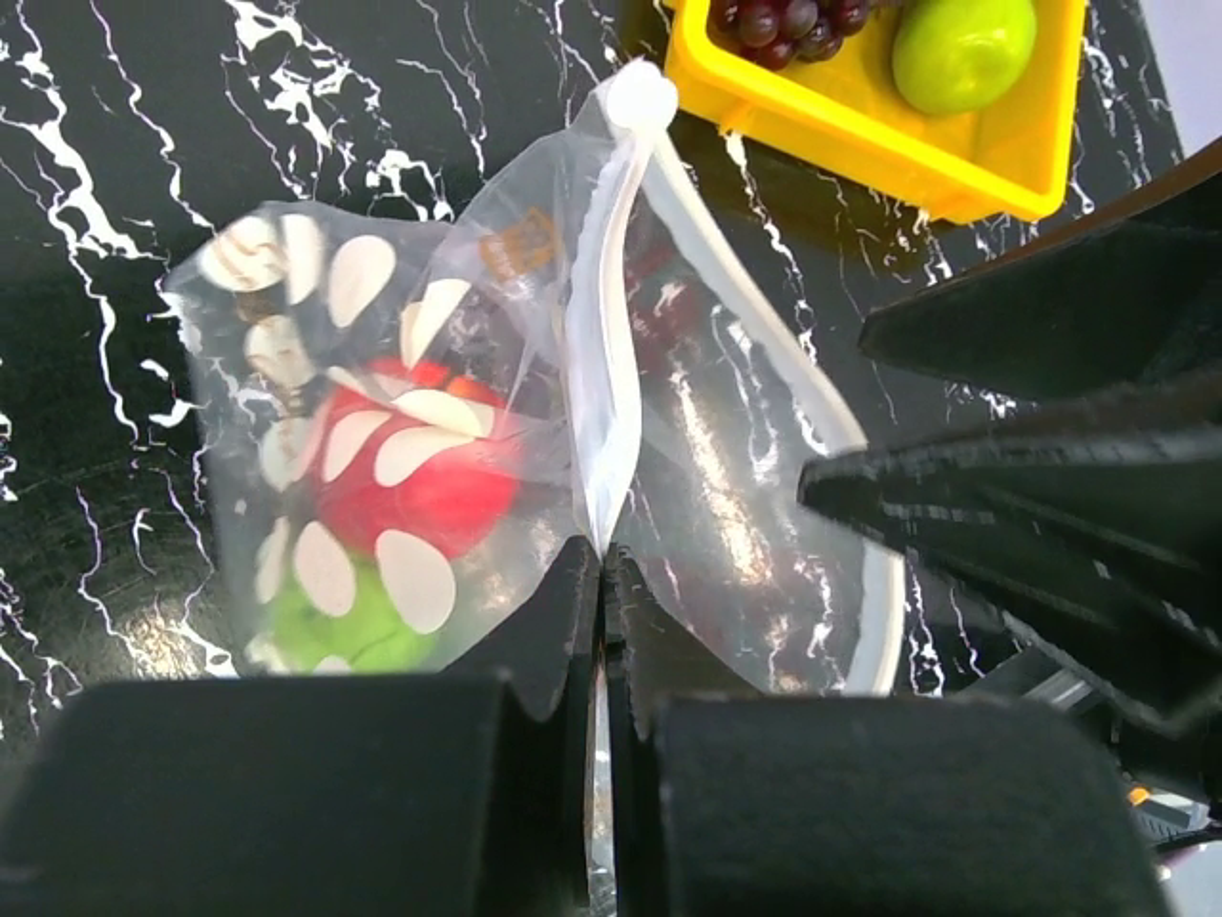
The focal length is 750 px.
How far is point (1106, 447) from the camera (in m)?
0.123
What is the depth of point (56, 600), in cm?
29.9
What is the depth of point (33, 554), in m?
0.297
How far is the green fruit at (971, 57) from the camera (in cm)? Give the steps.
Physical size: about 7.4 cm
Edge pixels: (892, 57), (1030, 57)
Size in pixels = 1030 - 892 = 138 px
Distance = focal length * physical size / size in pixels = 750 * 7.4 / 138 = 40.2 cm
